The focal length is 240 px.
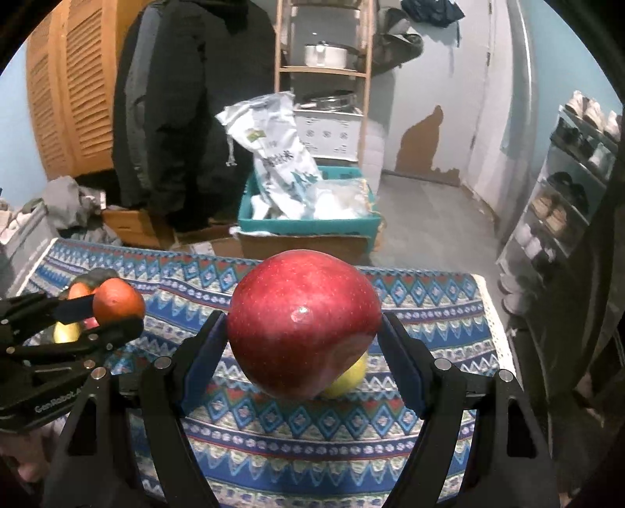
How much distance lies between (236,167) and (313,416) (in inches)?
24.59

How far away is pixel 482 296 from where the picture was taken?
1.128 ft

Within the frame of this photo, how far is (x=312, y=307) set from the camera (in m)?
0.090

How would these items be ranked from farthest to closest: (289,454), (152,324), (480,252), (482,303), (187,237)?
(480,252) → (187,237) → (482,303) → (152,324) → (289,454)

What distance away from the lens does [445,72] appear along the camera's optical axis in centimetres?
101.6

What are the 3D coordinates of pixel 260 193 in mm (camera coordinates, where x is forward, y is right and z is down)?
(689, -122, -174)

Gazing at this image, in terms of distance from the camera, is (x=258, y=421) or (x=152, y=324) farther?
(x=152, y=324)

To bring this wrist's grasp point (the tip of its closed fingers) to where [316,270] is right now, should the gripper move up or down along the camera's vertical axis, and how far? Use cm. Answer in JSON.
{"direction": "up", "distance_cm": 2.9}

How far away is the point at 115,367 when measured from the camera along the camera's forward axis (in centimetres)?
25.5

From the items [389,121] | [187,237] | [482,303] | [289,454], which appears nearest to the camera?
[289,454]

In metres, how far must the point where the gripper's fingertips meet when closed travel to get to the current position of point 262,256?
0.512

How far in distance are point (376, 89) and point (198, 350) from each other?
1.126 meters

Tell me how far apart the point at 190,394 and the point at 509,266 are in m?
1.375

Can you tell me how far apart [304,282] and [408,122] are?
1.660 meters

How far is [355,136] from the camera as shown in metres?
0.697

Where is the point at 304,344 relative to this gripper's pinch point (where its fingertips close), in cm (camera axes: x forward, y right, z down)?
(-4.2, 0.0, -0.2)

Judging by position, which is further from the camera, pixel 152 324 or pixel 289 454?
pixel 152 324

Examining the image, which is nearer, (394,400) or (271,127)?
(394,400)

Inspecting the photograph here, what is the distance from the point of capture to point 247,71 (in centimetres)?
54.4

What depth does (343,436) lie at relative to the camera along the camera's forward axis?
0.763 feet

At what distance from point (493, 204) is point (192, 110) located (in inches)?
70.16

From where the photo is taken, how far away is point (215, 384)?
0.276 meters

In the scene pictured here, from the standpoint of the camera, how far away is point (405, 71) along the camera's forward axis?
1.080 m

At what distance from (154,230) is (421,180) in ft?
5.593

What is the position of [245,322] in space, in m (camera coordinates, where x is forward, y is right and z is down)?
(0.095, -0.024, 0.029)

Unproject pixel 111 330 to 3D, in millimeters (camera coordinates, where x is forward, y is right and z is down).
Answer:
(116, -126, 51)

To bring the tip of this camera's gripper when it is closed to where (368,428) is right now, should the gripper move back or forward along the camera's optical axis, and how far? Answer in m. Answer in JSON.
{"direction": "forward", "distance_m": 0.110}
